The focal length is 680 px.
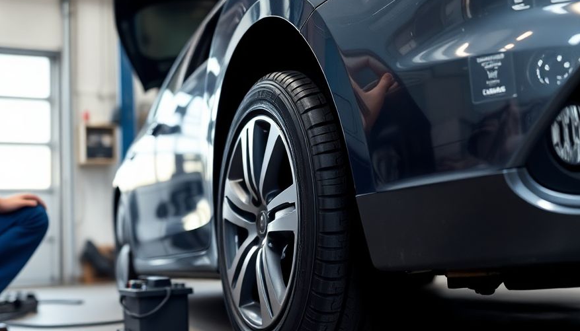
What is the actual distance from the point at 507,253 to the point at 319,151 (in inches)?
16.2

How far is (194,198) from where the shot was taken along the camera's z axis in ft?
6.86

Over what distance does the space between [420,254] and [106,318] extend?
2.34 metres

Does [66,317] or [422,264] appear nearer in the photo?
[422,264]

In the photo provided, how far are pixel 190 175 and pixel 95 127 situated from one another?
20.3ft

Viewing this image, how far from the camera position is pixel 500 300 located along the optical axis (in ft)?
9.63

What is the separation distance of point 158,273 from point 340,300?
152 cm

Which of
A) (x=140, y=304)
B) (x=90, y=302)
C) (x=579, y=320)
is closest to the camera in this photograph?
(x=140, y=304)

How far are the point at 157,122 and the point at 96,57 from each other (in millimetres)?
6134

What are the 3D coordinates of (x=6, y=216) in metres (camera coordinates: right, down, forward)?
(-0.87, 0.16, 2.06)

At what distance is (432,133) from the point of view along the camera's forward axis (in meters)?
1.08

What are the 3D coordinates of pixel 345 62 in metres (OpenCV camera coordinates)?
(0.10, -0.18, 1.22)

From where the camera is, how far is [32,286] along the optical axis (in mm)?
7599

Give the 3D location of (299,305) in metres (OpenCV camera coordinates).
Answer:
(0.02, 0.27, 1.29)

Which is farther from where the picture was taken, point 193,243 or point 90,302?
point 90,302

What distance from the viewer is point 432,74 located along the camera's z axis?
1.08 m

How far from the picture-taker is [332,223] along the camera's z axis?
1263mm

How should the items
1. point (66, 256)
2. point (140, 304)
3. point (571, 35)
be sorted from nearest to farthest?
point (571, 35) → point (140, 304) → point (66, 256)

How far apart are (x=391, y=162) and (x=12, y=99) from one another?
7663mm

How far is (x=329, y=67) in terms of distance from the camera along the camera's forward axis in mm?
1270

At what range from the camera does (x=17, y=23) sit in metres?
8.08

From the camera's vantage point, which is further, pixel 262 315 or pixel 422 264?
pixel 262 315

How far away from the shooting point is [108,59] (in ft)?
27.8
